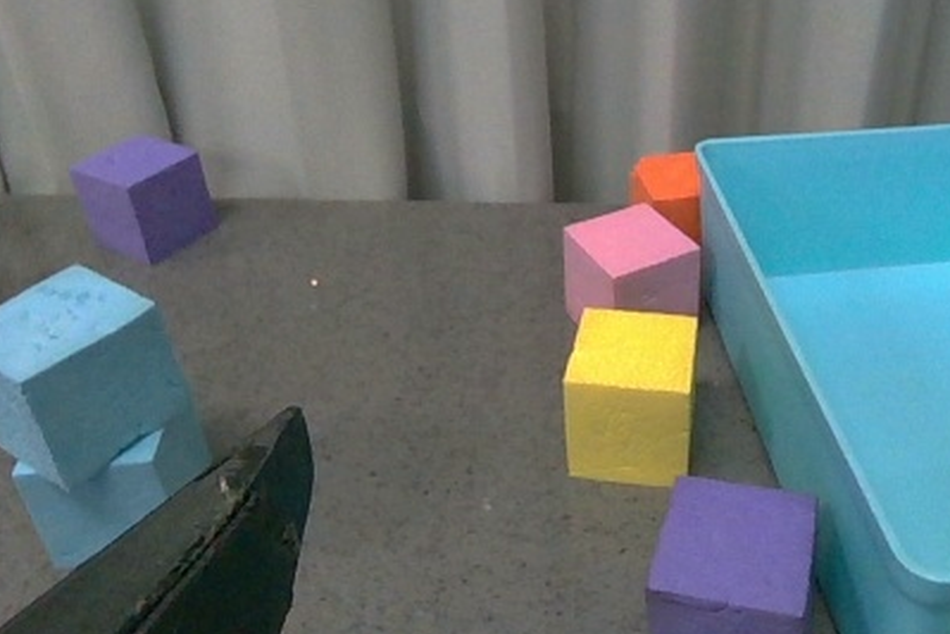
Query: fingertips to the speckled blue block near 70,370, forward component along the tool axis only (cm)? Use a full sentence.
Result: The forward distance from the fingertips along the gripper's axis to the speckled blue block near 70,370 is 21.5 centimeters.
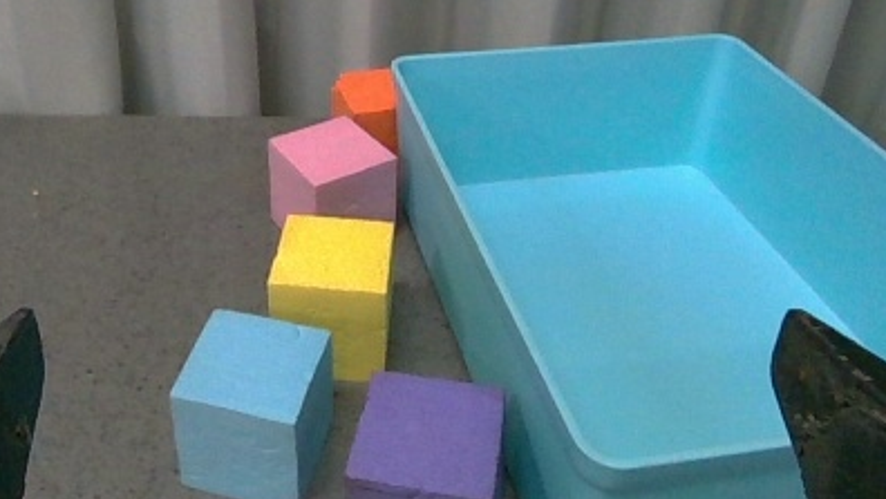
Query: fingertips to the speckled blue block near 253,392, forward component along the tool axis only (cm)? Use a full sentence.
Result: The forward distance from the fingertips along the gripper's axis to the speckled blue block near 253,392 is 20.1 centimeters.
